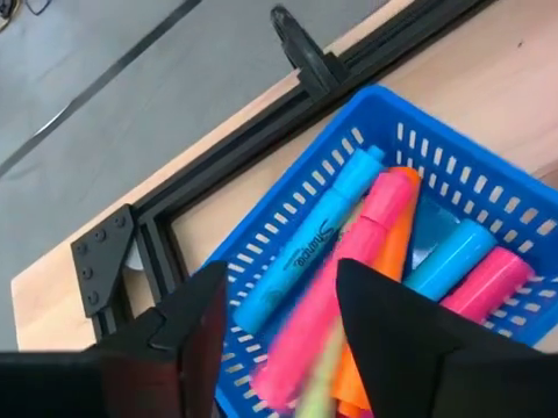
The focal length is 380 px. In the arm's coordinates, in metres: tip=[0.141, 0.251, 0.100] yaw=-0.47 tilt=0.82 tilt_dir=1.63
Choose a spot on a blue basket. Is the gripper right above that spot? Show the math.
Blue basket: at (481, 203)
Spot straight below the gripper: (368, 307)
Error right in the image ≈ 0.058 m
Error up in the image ≈ 0.038 m
Image right, in the arm's axes = (cos(yaw), sin(yaw)) = (cos(-0.47), sin(-0.47)) = (0.892, -0.453)
Image up, in the arm's axes = (-sin(yaw), cos(yaw)) = (0.453, 0.892)
Move = error right * image right + error up * image up = 0.058 * (0.892, -0.453) + 0.038 * (0.453, 0.892) = (0.069, 0.008) m
Target = tip + move = (0.141, 0.251) + (0.069, 0.008) = (0.210, 0.259) m
Length of the move = sqrt(0.069^2 + 0.008^2) = 0.069 m
Lined up (within 0.02 m)? 0.069 >= 0.02, so no
